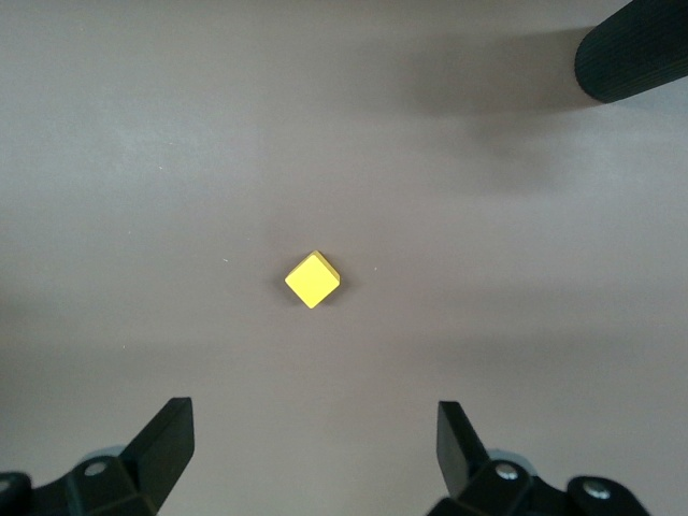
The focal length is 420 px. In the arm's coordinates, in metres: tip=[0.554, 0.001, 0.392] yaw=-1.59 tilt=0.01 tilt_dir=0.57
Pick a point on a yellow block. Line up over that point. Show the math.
Yellow block: at (314, 278)
Spot straight below the gripper: (336, 277)
Offset right in the image ≈ -0.027 m
Offset up in the image ≈ -0.002 m
Image right, in the arm's axes = (cos(yaw), sin(yaw)) = (cos(-1.59), sin(-1.59)) = (-0.019, -1.000)
Image up, in the arm's axes = (-sin(yaw), cos(yaw)) = (1.000, -0.019)
Move = offset right × image right + offset up × image up = -0.027 × (-0.019, -1.000) + (-0.002) × (1.000, -0.019) = (-0.001, 0.027) m
Target = tip + move = (0.554, 0.001) + (-0.001, 0.027) = (0.553, 0.028) m
Distance to move = √((-0.001)² + 0.027²) = 0.027 m
Lined up before moving (within 0.02 m)? 0.027 ≥ 0.02, so no
